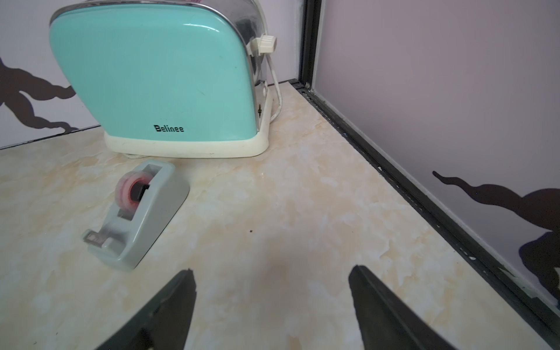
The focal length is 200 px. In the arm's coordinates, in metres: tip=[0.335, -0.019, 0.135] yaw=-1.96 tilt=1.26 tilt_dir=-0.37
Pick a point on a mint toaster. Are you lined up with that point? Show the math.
Mint toaster: pixel (160, 63)
Going straight down, the gripper lands at: (281, 330)
Offset right in the image ≈ -0.136 m
Offset up in the image ≈ 0.216 m
Image right, in the arm's axes = (cos(yaw), sin(yaw)) = (cos(-1.96), sin(-1.96)) = (-0.379, -0.925)
Image up, in the arm's axes = (-sin(yaw), cos(yaw)) = (0.925, -0.379)
Move = offset right * image right + offset up * image up = -0.136 * (-0.379, -0.925) + 0.216 * (0.925, -0.379) = (0.251, 0.044) m
Goal = tip + move = (0.335, -0.019) + (0.251, 0.044) = (0.586, 0.025) m
Length of the move = sqrt(0.251^2 + 0.044^2) = 0.255 m
Lined up (within 0.02 m)? 0.255 >= 0.02, so no
